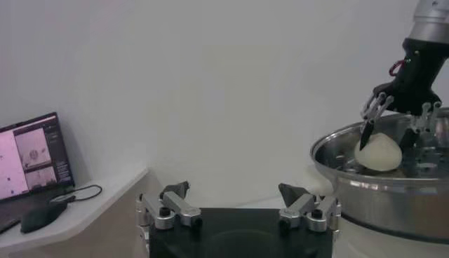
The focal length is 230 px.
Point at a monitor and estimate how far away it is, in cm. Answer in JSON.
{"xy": [35, 166], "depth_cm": 77.0}
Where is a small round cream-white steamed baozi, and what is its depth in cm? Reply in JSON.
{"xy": [379, 155], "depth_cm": 41.1}
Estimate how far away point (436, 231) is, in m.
0.234
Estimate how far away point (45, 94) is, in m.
0.770
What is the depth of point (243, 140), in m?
0.720
